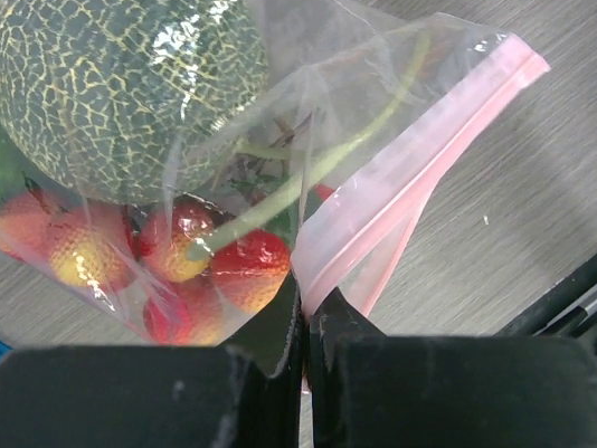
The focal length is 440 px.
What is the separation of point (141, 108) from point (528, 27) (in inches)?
11.55

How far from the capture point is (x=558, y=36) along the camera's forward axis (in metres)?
0.329

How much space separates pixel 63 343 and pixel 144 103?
0.675ft

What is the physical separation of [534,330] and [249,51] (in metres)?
0.357

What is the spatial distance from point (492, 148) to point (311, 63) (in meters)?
0.157

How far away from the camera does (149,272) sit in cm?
23.6

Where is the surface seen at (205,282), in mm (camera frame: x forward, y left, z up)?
(229, 48, -30)

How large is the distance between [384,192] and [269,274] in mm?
116

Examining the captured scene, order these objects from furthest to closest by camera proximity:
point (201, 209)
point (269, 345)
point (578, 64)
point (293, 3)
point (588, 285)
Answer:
point (588, 285)
point (578, 64)
point (293, 3)
point (201, 209)
point (269, 345)

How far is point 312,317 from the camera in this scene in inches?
3.91

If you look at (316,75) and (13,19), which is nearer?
(13,19)

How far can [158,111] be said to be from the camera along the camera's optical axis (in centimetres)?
19.8

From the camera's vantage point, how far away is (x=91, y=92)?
0.193 m

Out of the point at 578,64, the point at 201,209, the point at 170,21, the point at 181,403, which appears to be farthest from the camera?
the point at 578,64

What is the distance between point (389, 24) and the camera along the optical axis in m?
0.307

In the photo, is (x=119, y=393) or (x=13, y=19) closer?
(x=119, y=393)

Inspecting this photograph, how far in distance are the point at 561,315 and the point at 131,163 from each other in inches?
15.48

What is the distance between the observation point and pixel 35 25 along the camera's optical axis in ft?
0.644

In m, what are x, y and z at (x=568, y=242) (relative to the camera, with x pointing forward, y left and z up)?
(0.374, -0.239, -0.017)

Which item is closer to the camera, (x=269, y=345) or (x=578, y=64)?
(x=269, y=345)

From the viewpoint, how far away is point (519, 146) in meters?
0.344

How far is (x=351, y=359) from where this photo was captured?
36mm

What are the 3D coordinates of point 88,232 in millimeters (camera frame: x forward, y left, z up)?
(233, 109, -5)
